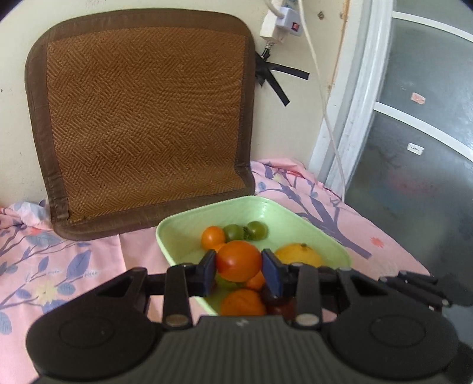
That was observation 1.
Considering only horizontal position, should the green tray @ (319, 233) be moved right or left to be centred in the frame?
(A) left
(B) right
A
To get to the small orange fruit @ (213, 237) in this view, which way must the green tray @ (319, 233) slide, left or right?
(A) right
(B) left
B
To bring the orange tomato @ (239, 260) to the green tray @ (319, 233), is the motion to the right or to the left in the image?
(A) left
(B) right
B
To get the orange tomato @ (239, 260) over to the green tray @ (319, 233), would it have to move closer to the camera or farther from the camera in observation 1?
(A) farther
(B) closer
A
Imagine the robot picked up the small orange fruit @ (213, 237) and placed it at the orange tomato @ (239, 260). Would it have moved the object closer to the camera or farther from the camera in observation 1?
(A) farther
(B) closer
B
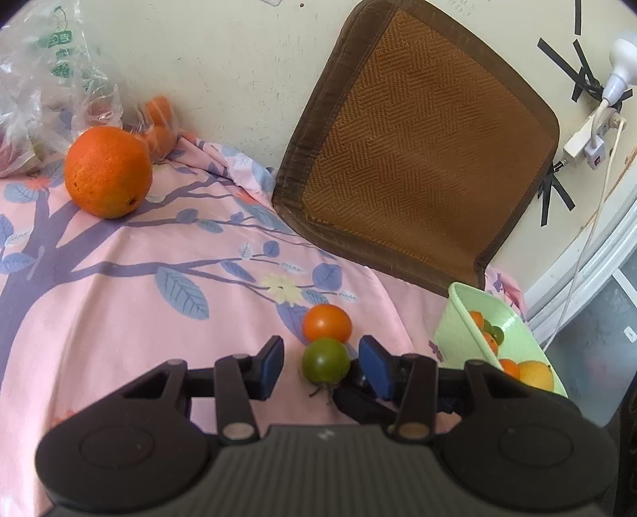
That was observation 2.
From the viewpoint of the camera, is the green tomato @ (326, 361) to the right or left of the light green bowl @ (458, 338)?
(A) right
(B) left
B
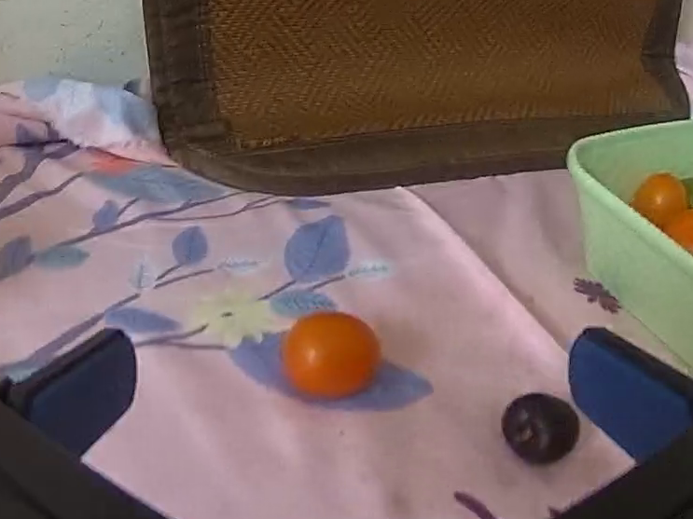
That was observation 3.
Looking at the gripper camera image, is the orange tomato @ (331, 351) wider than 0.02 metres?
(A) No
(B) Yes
B
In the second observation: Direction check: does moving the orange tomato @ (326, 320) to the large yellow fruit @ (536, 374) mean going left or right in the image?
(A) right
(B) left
A
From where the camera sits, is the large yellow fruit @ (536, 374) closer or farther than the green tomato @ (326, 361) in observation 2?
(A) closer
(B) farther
B
